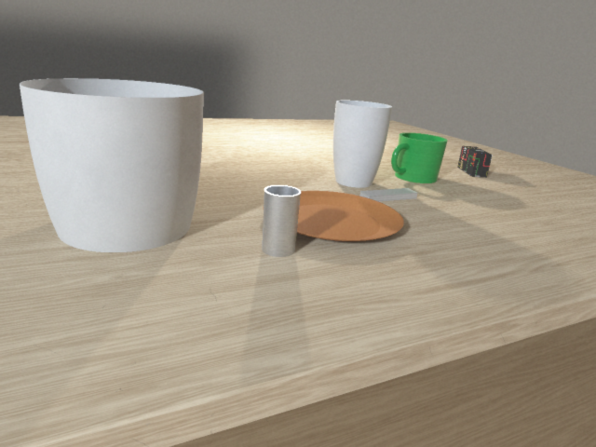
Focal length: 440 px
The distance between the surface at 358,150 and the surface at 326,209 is 14 centimetres.
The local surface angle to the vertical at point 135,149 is 2°.
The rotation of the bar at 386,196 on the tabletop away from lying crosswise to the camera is 25°.
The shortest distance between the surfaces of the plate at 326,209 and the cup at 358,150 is 8 centimetres.
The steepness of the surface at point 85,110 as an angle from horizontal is 90°.
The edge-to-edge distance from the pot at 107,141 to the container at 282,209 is 8 centimetres.
